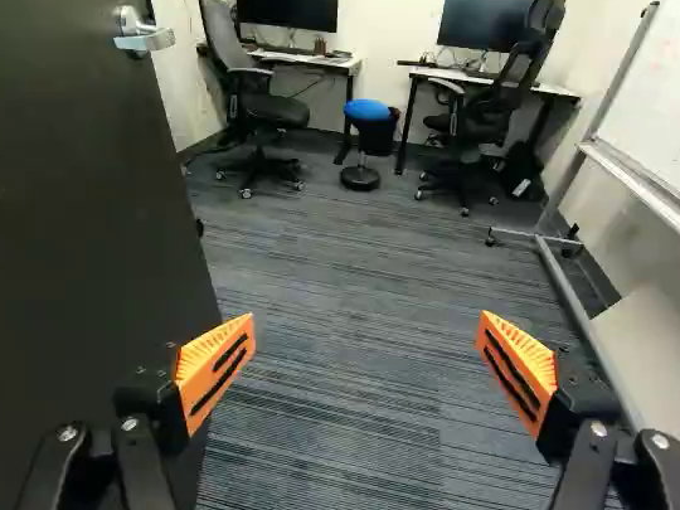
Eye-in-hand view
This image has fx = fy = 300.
- true distance the silver metal handle at (144, 34) to the surface at (484, 207): 7.3 ft
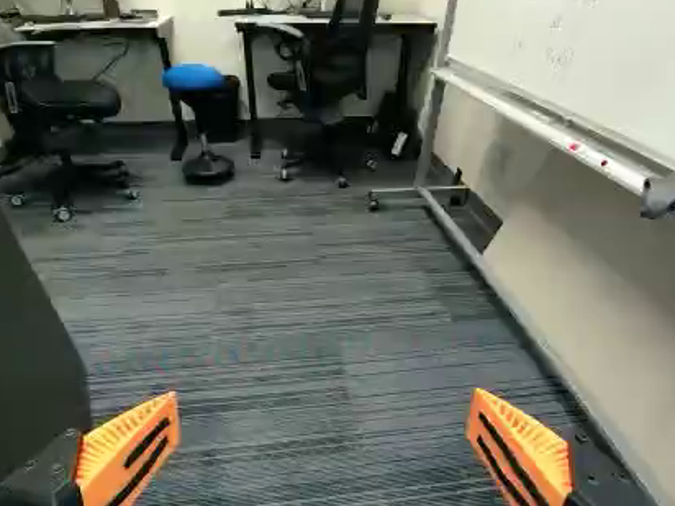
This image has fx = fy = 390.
- true distance the blue-seated stool at (194, 77) to the tray at (611, 167): 6.4 ft
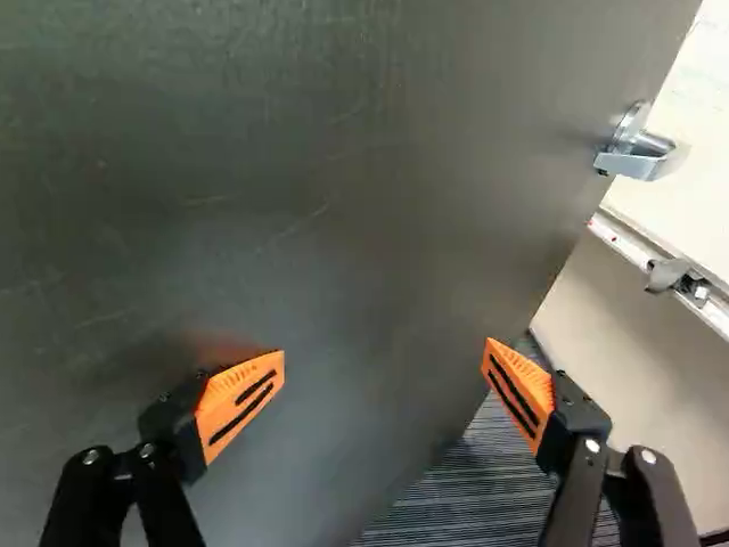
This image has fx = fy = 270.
- true distance the surface at (661, 150) to the surface at (499, 146): 0.8 ft
